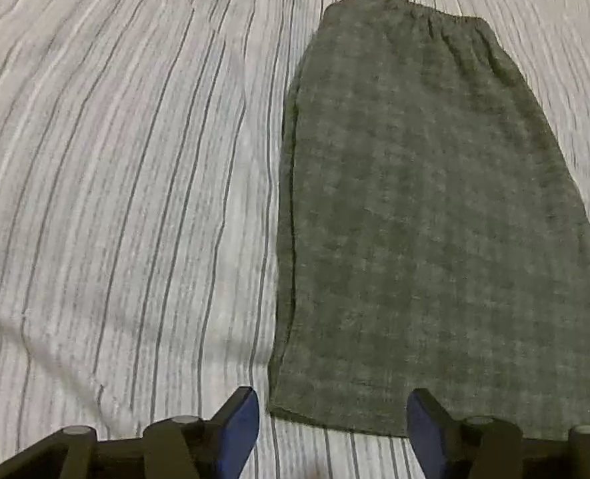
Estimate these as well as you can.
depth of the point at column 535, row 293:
30 centimeters
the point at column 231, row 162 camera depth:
29 centimeters
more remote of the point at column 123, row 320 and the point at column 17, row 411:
the point at column 123, row 320
